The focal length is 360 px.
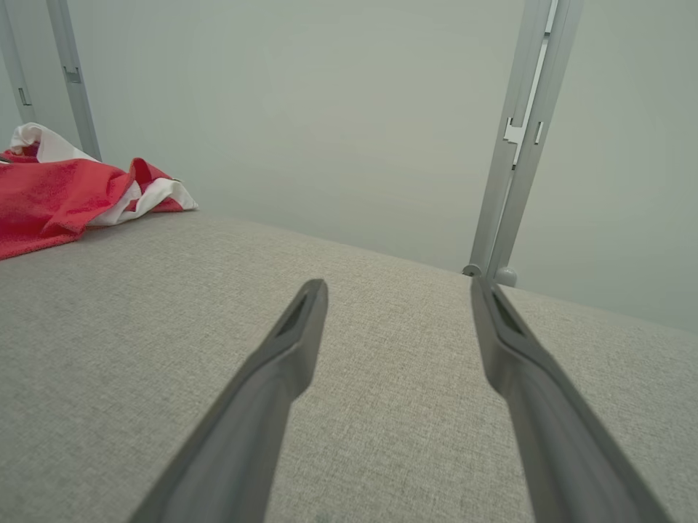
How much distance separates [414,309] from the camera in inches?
11.60

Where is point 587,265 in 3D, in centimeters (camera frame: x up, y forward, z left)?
(-0.7, 57.8, -41.3)

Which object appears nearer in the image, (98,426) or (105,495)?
(105,495)

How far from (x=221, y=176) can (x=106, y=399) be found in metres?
0.694

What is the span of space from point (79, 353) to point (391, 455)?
20.4cm

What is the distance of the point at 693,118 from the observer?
17.21 inches

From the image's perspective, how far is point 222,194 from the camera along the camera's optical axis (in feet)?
2.788

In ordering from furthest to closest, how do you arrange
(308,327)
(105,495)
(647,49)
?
(647,49)
(105,495)
(308,327)

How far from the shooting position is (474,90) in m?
0.543

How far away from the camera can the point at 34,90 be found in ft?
2.706

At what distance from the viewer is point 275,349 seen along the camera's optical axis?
83mm

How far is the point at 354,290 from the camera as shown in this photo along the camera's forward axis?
1.045 feet

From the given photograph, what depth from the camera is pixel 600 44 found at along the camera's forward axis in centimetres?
45.5

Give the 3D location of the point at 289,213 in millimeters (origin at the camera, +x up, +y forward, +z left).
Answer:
(103, 792, 126)

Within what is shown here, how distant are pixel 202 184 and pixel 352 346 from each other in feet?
2.426

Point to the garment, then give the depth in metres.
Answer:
(15, 203), 0.349 metres

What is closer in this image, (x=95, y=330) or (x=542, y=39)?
(x=95, y=330)

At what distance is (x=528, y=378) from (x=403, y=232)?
63.4 centimetres
